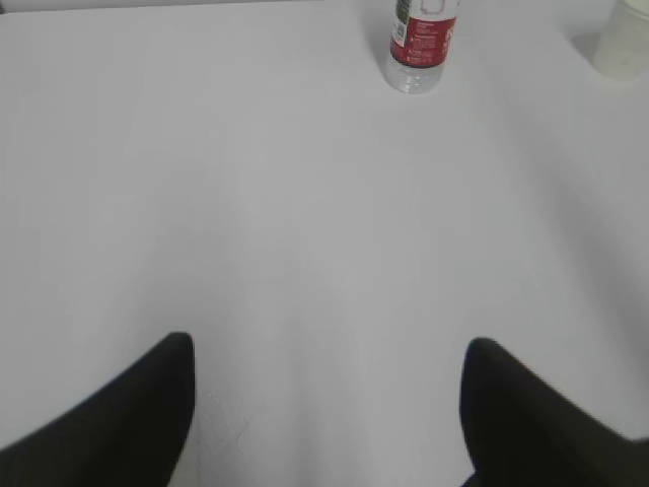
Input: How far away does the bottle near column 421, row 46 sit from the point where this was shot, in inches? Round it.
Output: 20 inches
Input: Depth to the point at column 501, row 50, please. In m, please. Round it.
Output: 0.61 meters
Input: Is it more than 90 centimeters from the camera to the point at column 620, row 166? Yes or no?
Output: no
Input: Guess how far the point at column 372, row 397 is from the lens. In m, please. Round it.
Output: 0.34 meters
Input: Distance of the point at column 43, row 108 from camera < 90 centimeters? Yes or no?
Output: yes
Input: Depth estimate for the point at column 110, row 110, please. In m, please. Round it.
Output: 0.52 meters
